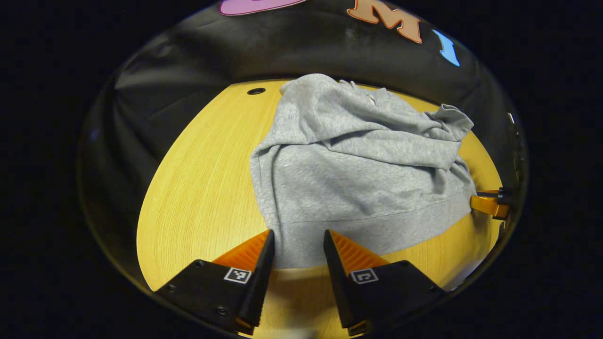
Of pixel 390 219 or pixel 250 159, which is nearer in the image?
pixel 390 219

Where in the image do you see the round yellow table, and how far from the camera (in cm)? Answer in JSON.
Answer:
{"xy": [203, 188], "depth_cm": 17.6}

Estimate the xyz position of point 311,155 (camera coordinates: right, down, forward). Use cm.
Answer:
(1.3, -2.4, 18.7)

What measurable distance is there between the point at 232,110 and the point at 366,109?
28.8cm

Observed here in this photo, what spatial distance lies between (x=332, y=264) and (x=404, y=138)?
0.687ft

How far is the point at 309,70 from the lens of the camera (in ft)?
1.298

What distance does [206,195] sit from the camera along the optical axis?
170 millimetres

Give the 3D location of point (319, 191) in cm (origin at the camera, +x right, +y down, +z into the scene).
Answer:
(2.0, 2.5, 16.2)

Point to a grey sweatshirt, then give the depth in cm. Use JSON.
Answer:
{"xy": [358, 174], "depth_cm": 17.4}

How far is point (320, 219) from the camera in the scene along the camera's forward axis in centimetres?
14.3

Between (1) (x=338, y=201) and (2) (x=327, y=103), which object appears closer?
(1) (x=338, y=201)

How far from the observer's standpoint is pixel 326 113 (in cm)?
19.4

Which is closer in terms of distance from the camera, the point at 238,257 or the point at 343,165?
the point at 238,257

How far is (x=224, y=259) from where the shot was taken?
7.8cm

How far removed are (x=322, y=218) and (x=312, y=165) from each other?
71mm

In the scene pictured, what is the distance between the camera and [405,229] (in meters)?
0.130

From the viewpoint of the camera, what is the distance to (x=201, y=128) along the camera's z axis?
0.862ft

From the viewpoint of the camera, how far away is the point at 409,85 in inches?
15.19

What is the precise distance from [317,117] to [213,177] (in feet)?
0.569
